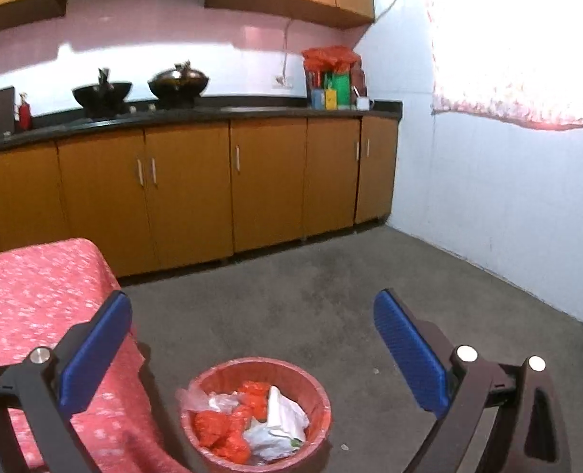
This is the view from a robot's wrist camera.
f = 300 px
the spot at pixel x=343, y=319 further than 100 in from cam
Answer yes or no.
No
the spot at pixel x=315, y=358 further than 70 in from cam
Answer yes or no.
No
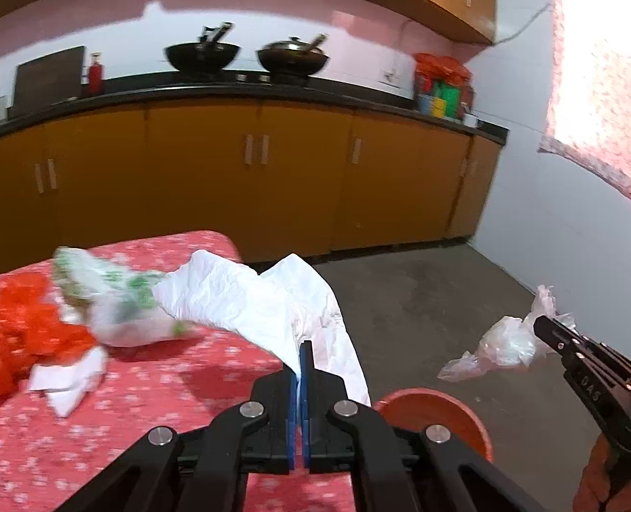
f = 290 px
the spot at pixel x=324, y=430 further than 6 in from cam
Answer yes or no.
No
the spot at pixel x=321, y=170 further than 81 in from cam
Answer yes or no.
No
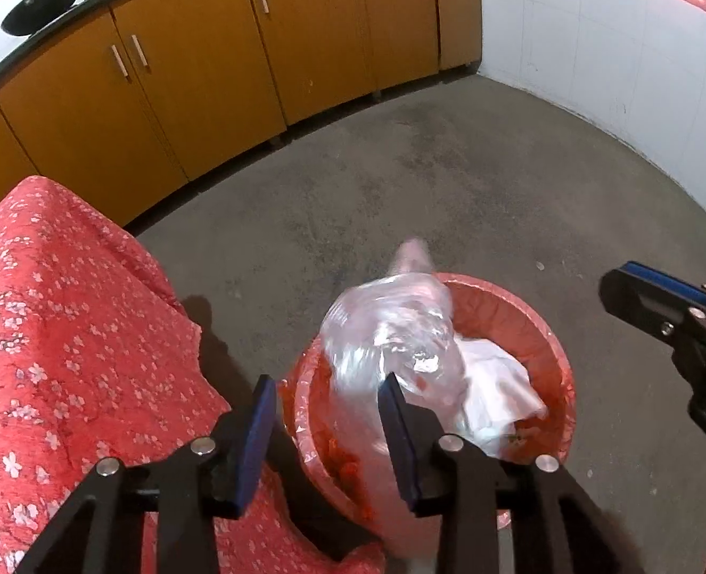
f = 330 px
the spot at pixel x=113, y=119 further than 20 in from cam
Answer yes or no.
Yes
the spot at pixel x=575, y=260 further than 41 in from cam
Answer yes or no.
No
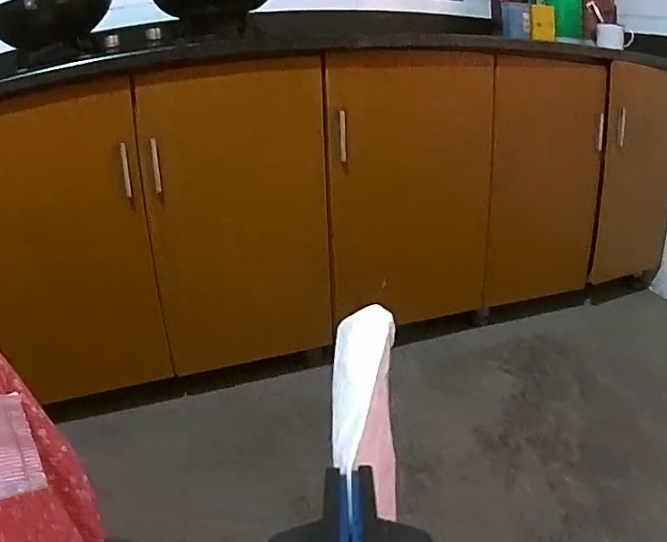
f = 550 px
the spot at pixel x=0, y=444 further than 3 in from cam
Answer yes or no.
Yes
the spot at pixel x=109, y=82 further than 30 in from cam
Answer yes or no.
Yes
